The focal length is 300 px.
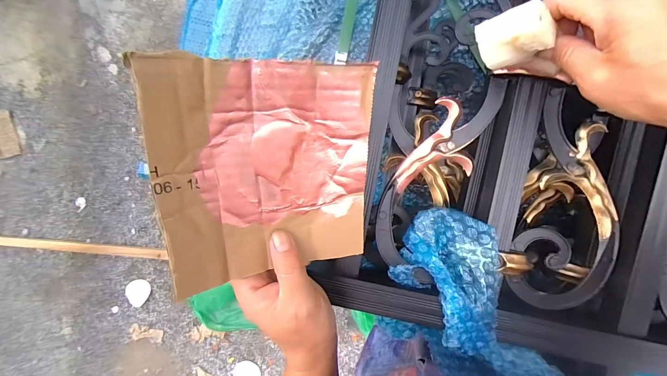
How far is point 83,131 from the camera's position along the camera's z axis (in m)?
1.534

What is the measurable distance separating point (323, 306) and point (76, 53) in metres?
1.847

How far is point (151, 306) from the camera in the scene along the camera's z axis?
49.22 inches

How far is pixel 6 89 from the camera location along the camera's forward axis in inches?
60.42

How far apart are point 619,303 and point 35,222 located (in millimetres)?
1912

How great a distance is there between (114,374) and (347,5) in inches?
62.84

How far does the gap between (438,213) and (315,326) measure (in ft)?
0.516

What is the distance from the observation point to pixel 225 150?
208 mm

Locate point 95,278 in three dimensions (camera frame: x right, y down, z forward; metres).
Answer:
(-0.966, 0.368, 1.230)

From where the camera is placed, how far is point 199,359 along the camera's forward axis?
122.1 cm

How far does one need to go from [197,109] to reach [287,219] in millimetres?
102

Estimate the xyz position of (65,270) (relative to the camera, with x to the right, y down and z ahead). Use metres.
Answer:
(-1.028, 0.315, 1.160)

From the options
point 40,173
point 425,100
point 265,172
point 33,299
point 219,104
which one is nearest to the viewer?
point 219,104

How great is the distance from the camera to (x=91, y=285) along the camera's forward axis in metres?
1.277

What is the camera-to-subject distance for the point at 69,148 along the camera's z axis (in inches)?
56.25

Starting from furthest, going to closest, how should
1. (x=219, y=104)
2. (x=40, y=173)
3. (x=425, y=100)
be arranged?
(x=40, y=173) > (x=425, y=100) > (x=219, y=104)

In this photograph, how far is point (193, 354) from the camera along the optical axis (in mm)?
1221

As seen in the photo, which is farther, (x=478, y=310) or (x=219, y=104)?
(x=478, y=310)

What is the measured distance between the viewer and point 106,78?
4.557 ft

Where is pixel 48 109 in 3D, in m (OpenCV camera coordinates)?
(-1.399, -0.383, 1.486)

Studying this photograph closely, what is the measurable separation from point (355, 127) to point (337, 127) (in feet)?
0.046

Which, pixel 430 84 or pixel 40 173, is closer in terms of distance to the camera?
pixel 430 84

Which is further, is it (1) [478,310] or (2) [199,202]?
(1) [478,310]
